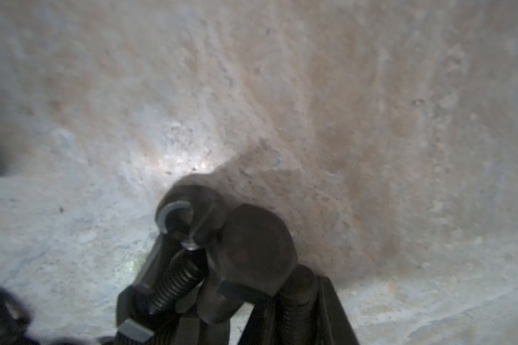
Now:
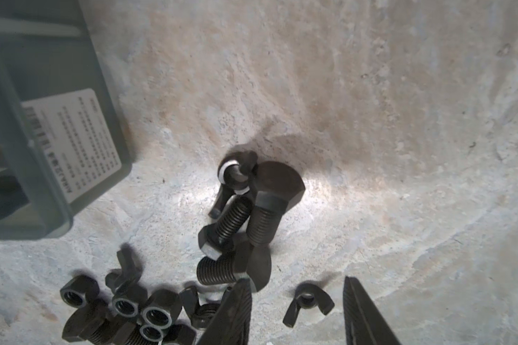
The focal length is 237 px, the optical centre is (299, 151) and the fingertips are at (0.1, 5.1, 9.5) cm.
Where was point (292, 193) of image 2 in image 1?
[277, 274]
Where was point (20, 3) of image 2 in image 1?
out of view
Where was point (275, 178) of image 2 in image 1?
[254, 250]
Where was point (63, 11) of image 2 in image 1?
out of view
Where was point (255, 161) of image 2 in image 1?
[223, 215]
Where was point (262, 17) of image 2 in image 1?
out of view
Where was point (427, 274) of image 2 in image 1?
[422, 344]
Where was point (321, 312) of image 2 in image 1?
out of view
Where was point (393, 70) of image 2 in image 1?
[463, 102]
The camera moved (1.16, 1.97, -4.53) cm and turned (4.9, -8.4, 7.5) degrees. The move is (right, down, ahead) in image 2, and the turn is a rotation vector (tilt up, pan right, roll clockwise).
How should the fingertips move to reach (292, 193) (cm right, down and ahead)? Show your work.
Match in image 1: (277, 274)
Lens distortion: small
Without the rotation = (277, 274) rotated by (-4.9, 8.4, -7.5) degrees = (330, 301)
Parallax in y = 301 - 193 = 108 px
Pixels from centre = 301 - 151 = 150 px
Depth = (focal length × move down - pixels from centre × move ahead) / parallax = (237 × 1.97 - 150 × (-4.53)) / 108 = (466.89 - (-679.5)) / 108 = 1146.39 / 108 = 10.6 cm
Right of the camera ≈ -0.3 cm
Down from the camera ≈ 1.7 cm
Offset = (right, down, depth) - fingertips = (-0.3, 1.7, 10.6) - (0.1, 5.1, 9.5) = (-0.4, -3.4, 1.1) cm
Would closing now pinch that exact spot? no
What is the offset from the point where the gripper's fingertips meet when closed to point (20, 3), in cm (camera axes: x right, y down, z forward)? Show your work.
Match in image 1: out of view, so can't triangulate
Depth by eye ≈ 7.8 cm
Right of the camera ≈ -9.2 cm
Down from the camera ≈ -4.6 cm
Offset = (right, down, depth) - fingertips = (-9.2, -4.6, 7.8) - (0.1, 5.1, 9.5) = (-9.3, -9.7, -1.7) cm
Would closing now pinch that exact spot? no
